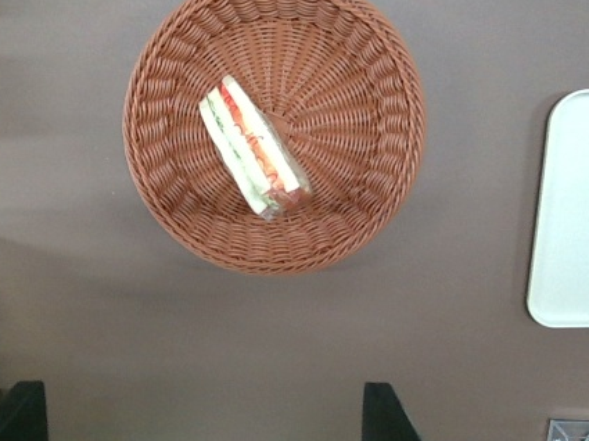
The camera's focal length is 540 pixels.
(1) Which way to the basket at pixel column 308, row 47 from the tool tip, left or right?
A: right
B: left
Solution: A
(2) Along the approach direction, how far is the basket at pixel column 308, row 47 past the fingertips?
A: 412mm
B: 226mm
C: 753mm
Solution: A
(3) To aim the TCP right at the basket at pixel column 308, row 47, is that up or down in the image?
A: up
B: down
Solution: A
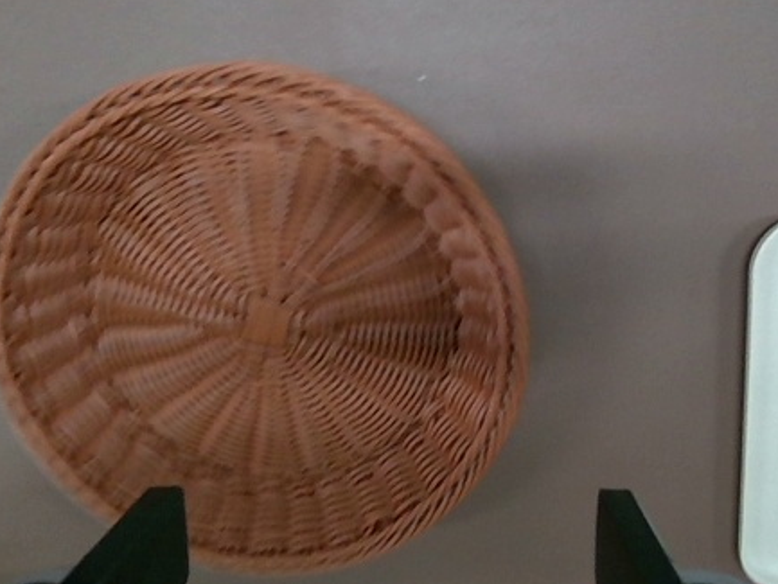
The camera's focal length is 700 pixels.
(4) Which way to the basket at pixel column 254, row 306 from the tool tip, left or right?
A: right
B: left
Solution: B
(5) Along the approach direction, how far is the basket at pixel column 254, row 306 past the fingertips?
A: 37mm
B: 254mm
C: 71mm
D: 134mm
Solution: B
